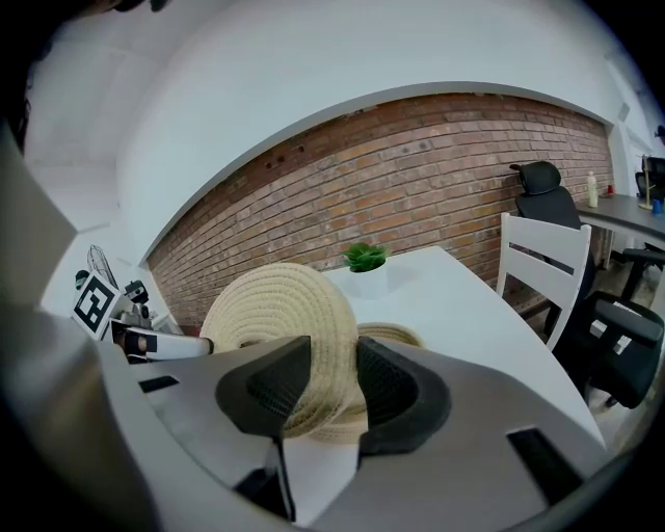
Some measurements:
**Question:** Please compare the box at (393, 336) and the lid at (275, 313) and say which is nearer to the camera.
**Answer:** The lid is nearer the lens.

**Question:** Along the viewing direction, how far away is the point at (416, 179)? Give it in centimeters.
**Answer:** 61.5 cm or so.

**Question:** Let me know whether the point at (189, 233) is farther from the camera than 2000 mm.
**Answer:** no

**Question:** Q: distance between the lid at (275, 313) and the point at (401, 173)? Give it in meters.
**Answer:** Estimated: 0.752 m.

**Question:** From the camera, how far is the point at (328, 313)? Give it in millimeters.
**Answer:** 117 mm from the camera.

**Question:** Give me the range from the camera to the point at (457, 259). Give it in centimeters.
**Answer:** Around 68.1 cm.

